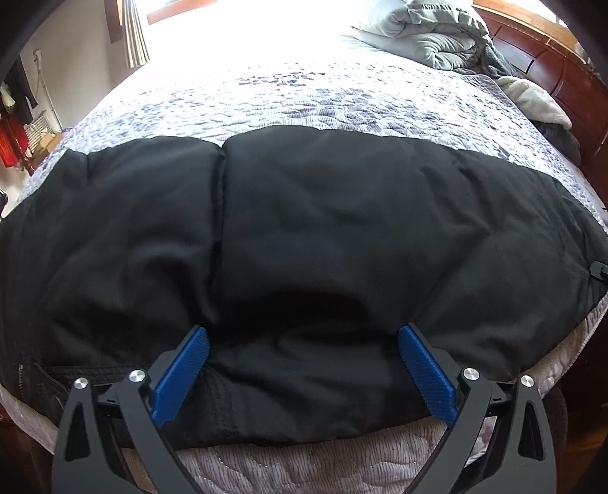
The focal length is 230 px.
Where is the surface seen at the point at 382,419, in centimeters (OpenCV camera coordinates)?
(3.9, 7.9, 9.0)

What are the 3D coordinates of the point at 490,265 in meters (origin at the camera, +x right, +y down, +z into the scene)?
(0.127, 0.004, 0.120)

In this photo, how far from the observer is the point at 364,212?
0.12m

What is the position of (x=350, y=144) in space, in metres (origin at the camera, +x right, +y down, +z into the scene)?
(0.034, -0.082, 0.150)

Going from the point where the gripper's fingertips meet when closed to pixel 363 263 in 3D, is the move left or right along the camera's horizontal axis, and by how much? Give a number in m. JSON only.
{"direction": "right", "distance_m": 0.030}

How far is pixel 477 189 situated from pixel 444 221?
0.202 feet

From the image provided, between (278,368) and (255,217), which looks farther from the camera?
(255,217)

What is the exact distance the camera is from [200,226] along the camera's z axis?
11.8 cm

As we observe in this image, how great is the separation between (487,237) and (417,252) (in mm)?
71

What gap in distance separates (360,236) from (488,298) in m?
0.10

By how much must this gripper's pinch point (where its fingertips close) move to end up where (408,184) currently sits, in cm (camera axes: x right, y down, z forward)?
(6.9, -8.3, 0.5)

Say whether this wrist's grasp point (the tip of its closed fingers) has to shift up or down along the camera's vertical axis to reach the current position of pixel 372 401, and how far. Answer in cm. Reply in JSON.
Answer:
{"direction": "down", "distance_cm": 3.3}

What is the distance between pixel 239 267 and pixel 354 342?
0.07m

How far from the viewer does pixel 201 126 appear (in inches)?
9.31

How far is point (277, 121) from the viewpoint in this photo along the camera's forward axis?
0.772 ft

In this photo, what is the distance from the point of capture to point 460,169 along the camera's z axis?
0.15m

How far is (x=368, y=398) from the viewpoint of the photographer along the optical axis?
9.2cm

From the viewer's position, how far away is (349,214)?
12.1cm

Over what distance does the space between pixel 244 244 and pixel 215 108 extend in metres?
0.28

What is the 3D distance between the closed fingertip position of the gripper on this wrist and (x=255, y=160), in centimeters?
10.2

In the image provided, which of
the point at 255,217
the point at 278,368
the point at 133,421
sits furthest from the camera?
the point at 255,217

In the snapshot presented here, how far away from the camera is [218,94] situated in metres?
0.31

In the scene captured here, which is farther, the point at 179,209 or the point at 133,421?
the point at 179,209

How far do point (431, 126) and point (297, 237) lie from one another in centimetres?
28.2

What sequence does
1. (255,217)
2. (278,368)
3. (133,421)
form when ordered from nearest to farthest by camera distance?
(133,421), (278,368), (255,217)

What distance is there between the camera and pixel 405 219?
0.12 meters

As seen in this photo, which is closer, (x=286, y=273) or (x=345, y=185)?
(x=286, y=273)
